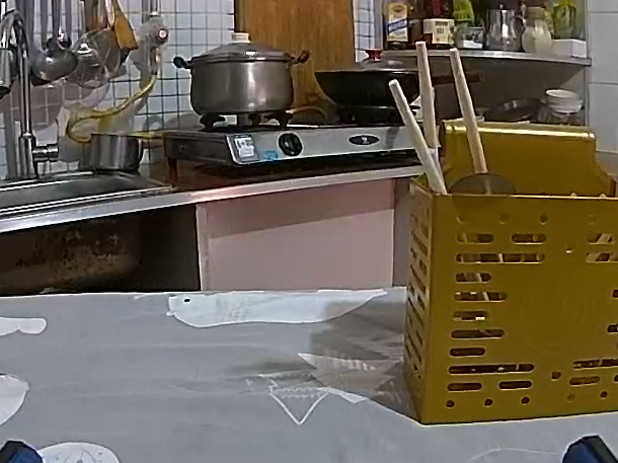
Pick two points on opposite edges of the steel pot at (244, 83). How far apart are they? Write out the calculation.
True size ≈ 23.8 cm
Opposite edges: (191, 81), (293, 79)
Apparent size = sqrt((293 - 191)^2 + (81 - 79)^2) = 102 px
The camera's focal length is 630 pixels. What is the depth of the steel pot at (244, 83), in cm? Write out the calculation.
Distance from the camera = focal length * true size / apparent size = 630 * 23.8 / 102 = 147.0 cm
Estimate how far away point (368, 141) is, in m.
1.45
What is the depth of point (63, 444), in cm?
31.5
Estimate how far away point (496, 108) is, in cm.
216.2
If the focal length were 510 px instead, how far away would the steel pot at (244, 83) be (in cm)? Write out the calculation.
Distance from the camera = focal length * true size / apparent size = 510 * 23.8 / 102 = 119.0 cm
